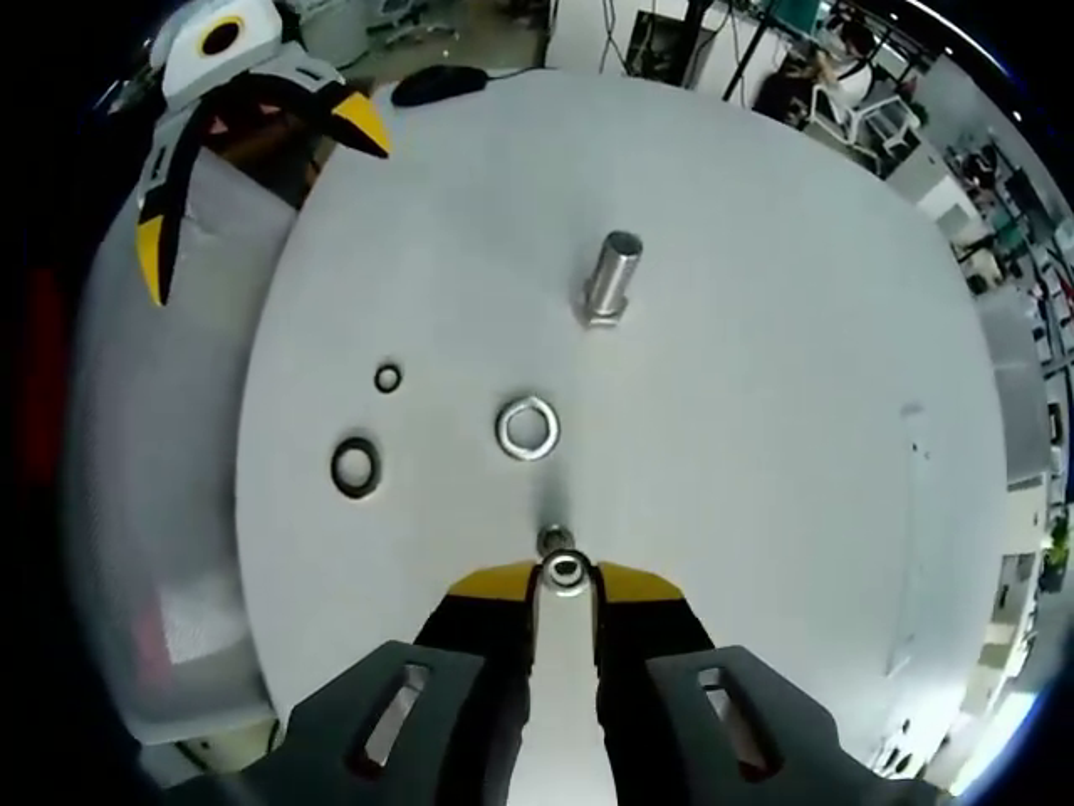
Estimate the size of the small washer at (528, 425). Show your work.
Real size ≈ 3.5 cm
Edge pixels: (528, 397), (528, 460)
Size in pixels = 460 - 397 = 63 px
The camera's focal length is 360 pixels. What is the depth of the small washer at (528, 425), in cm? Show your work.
Depth = focal length * real size / size in pixels = 360 * 3.5 / 63 = 20.0 cm
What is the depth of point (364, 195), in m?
0.230
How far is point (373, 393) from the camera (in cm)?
19.4
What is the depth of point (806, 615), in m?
0.175
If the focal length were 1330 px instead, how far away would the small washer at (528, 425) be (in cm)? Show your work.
Depth = focal length * real size / size in pixels = 1330 * 3.5 / 63 = 73.9 cm
